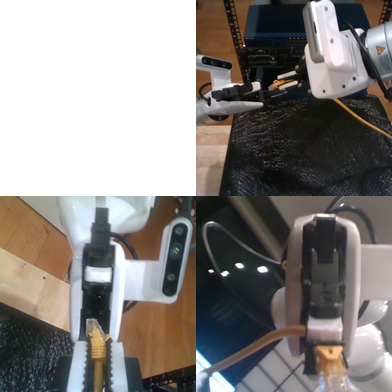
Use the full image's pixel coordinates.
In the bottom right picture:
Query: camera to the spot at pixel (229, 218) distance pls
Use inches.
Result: 85.4 in
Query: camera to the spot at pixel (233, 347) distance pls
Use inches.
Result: 99.7 in
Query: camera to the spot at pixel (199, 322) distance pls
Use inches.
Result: 95.0 in
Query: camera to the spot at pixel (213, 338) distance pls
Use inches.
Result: 97.0 in
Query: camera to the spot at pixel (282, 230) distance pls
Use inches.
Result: 83.6 in
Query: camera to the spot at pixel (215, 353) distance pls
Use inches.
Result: 96.9 in
